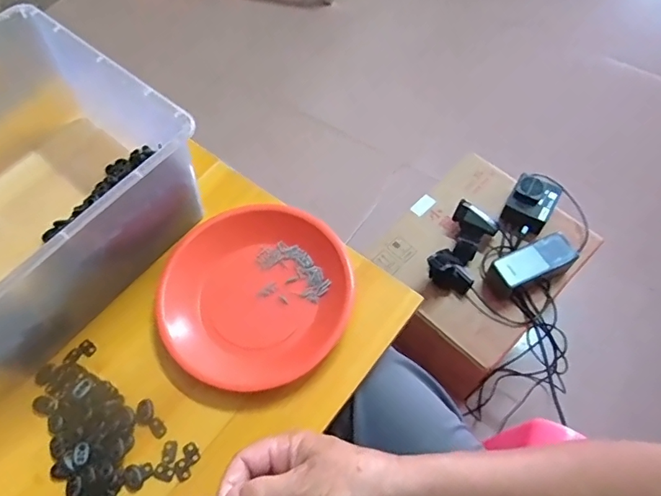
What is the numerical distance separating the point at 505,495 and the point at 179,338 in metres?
0.309

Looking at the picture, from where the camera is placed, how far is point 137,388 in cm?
47.2

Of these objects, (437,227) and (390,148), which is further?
(390,148)

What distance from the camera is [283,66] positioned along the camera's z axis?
63.99 inches

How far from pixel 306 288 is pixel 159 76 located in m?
1.557

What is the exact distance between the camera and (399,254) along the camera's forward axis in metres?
0.829

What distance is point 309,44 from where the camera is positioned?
1.537 metres

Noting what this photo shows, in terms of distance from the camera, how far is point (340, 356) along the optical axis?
48.6cm

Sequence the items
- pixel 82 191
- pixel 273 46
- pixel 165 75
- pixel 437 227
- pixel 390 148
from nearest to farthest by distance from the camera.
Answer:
pixel 82 191, pixel 437 227, pixel 390 148, pixel 273 46, pixel 165 75

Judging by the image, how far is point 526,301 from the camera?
30.41 inches

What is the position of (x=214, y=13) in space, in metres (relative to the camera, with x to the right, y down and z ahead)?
(-0.387, -0.784, 1.628)

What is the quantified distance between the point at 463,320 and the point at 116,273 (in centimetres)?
51.0

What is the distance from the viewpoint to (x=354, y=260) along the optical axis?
20.61 inches

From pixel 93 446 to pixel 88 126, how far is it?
0.410 meters

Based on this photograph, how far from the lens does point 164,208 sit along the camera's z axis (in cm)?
50.7

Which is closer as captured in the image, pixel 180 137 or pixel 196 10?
pixel 180 137

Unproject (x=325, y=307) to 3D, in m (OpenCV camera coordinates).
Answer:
(-0.005, 0.060, 0.497)

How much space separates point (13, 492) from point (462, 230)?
0.691 metres

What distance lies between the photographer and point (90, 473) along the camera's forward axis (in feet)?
1.422

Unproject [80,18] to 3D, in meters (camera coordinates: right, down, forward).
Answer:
(-0.872, -0.802, 1.698)

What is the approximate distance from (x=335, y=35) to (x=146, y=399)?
129.7 centimetres

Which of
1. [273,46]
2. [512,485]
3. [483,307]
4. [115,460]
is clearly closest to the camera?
[512,485]

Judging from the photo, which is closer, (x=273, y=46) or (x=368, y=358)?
(x=368, y=358)
